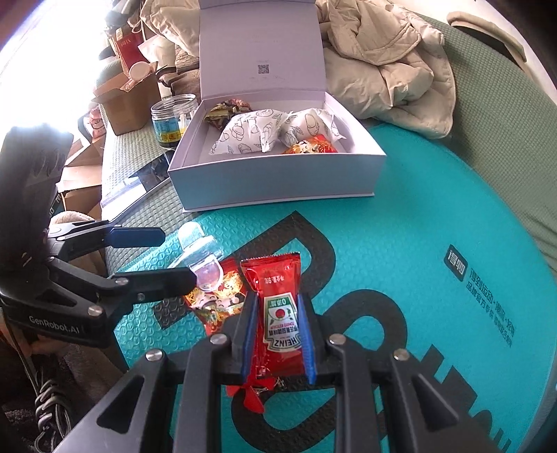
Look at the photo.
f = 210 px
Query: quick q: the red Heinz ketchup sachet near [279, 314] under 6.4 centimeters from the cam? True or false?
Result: false
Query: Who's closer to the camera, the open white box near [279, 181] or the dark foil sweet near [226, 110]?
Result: The open white box is nearer the lens.
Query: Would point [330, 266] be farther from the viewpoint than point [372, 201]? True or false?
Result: false
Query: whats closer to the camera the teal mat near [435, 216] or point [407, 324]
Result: Point [407, 324].
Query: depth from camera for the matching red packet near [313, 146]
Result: The camera is 24.0 centimeters from the matching red packet near [313, 146].
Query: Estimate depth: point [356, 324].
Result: 16.2 centimeters or so.
